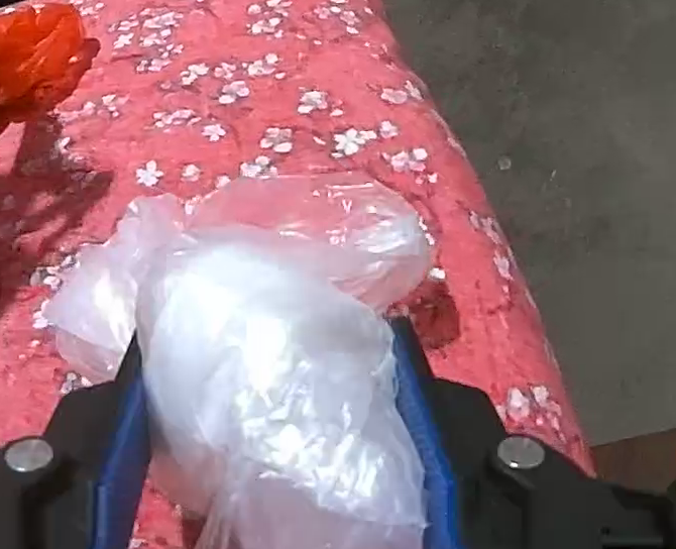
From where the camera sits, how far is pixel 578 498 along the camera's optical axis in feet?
0.234

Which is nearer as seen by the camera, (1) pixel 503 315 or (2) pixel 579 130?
(1) pixel 503 315

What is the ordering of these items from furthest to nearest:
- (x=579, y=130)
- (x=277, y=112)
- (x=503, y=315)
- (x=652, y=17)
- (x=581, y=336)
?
(x=652, y=17) > (x=579, y=130) > (x=581, y=336) > (x=277, y=112) > (x=503, y=315)

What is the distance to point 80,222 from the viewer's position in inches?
7.21

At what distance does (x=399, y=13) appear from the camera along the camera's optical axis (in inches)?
43.35

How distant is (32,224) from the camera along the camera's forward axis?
0.607ft

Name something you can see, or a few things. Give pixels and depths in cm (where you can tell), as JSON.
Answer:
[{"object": "floral table", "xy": [280, 53], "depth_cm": 22.3}, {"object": "clear plastic bag", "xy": [280, 437]}]

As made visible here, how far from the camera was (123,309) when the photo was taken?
0.370ft

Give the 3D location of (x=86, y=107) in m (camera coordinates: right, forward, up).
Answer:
(-0.096, 0.217, 0.063)

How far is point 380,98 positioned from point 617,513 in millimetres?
160

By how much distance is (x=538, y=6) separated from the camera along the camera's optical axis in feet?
3.546

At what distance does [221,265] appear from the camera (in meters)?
0.102

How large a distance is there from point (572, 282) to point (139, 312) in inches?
28.34

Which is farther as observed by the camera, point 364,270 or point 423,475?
point 364,270

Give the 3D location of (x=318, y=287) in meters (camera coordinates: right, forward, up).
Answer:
(-0.003, 0.101, -0.002)

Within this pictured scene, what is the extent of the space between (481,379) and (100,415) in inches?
3.49

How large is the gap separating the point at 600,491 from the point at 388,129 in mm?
142

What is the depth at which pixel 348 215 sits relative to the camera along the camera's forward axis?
12.7 cm
